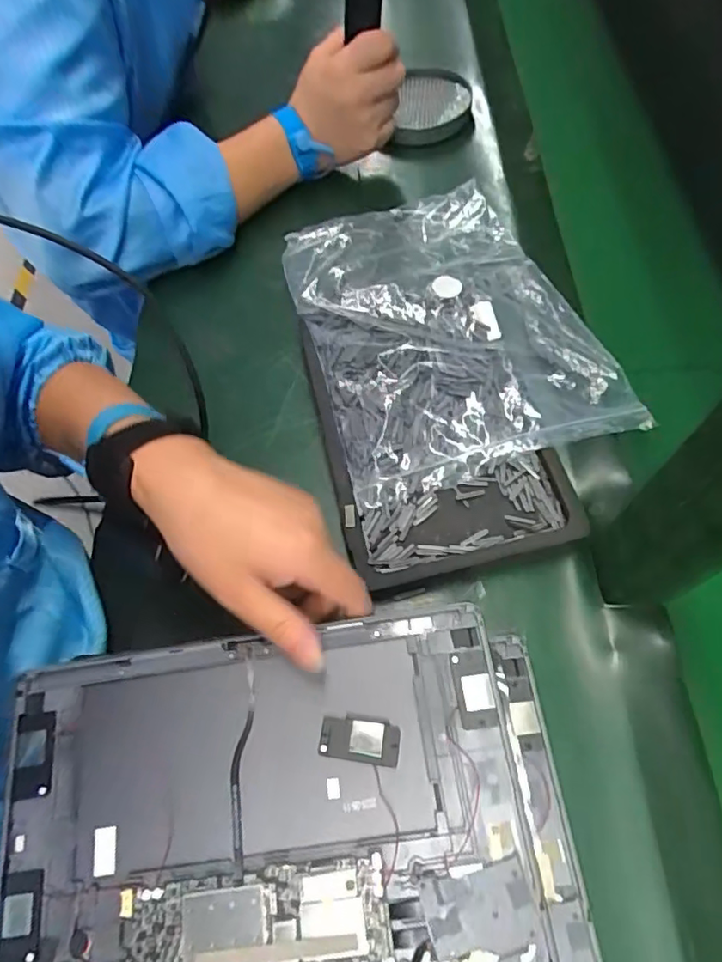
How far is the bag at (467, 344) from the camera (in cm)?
46.2
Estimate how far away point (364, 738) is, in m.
0.284
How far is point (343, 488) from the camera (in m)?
0.401
